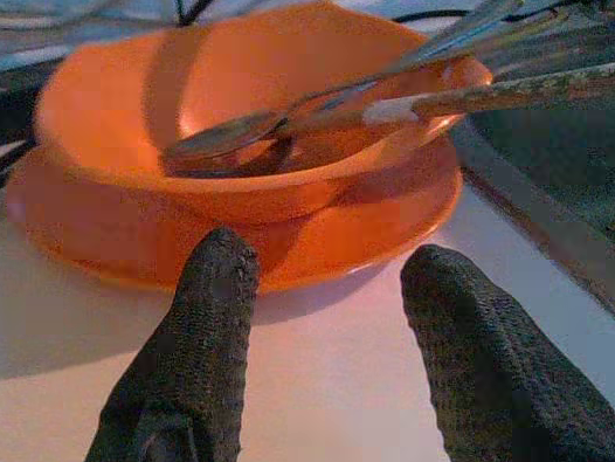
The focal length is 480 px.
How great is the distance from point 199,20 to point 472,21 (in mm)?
204

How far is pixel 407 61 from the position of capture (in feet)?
0.751

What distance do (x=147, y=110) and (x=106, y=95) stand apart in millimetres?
22

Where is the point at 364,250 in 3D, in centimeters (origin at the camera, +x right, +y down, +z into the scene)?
(2.3, 0.9, 19.8)

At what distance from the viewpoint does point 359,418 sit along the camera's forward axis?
15.3 centimetres

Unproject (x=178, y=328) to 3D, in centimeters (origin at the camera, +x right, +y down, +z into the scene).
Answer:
(-1.9, 1.4, 6.9)

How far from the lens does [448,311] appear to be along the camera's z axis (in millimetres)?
81

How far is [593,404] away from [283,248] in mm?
151

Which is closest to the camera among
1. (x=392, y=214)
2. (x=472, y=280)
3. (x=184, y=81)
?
(x=472, y=280)

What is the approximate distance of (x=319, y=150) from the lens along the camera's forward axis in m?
0.229

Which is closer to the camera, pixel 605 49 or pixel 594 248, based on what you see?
pixel 594 248

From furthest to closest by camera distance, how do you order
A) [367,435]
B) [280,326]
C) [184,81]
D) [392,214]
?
[184,81] → [392,214] → [280,326] → [367,435]

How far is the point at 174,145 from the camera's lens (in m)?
0.247

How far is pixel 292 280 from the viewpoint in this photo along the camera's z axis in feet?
0.589

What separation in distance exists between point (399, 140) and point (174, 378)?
0.119 metres

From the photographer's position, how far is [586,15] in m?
0.432

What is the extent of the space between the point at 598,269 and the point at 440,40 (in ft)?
0.409

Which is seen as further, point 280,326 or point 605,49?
point 605,49

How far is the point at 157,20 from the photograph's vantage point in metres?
0.342

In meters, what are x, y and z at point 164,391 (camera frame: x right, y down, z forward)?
(-0.018, 0.020, 0.059)

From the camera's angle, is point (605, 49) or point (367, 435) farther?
point (605, 49)

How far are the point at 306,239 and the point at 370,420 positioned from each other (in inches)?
3.23

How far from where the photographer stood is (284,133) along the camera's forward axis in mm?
224
